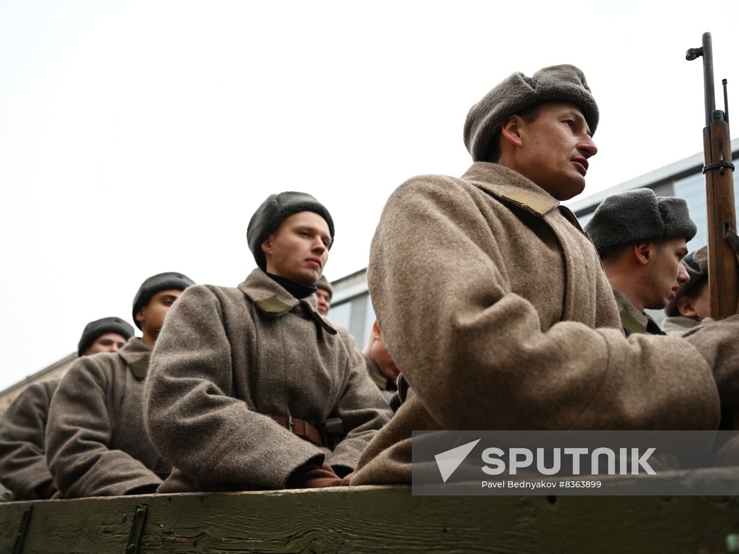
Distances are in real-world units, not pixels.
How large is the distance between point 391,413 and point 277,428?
1006 millimetres

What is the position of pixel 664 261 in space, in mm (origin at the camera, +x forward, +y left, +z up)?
(3221, -1356, 69)

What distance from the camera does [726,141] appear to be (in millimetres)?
1992

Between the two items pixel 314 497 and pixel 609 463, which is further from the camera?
pixel 314 497

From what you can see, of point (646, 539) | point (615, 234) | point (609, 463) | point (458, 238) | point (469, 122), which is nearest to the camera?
point (646, 539)

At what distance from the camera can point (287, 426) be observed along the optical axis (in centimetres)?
290

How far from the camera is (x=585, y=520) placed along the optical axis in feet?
3.84

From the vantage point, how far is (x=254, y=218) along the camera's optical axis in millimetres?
3665

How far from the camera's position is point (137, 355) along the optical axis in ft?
15.1

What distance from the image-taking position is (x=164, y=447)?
247cm

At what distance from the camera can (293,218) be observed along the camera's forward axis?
11.4ft

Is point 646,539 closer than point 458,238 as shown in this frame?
Yes

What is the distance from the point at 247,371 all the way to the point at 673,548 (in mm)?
2068

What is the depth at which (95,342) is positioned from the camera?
251 inches

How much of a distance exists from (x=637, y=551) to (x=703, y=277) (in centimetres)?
313

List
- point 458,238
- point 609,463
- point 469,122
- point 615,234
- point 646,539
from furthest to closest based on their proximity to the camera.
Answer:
1. point 615,234
2. point 469,122
3. point 458,238
4. point 609,463
5. point 646,539

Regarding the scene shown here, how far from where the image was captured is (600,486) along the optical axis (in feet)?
3.84

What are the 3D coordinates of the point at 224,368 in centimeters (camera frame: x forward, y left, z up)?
(278, 57, -36)

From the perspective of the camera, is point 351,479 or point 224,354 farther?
point 224,354

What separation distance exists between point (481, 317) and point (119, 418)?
132 inches

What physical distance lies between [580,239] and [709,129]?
477 millimetres

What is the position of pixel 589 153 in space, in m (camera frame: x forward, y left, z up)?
(2.26, -0.71, 0.40)

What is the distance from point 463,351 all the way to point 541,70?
1327 millimetres
